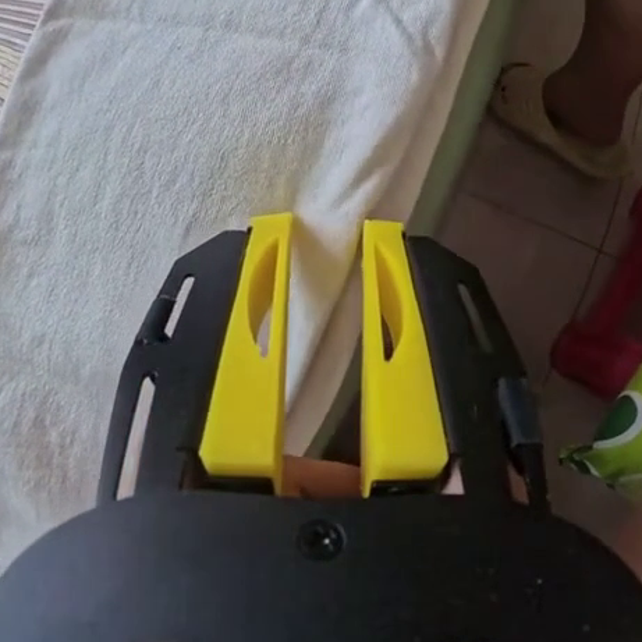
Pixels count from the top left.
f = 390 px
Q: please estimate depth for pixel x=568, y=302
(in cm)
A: 75.4 cm
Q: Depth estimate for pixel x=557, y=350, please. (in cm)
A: 74.7 cm
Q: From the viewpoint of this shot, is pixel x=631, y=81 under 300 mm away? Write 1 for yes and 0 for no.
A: 0
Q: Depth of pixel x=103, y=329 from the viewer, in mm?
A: 261 mm
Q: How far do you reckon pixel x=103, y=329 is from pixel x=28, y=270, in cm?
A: 8.5 cm
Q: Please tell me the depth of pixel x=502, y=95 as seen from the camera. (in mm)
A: 659 mm
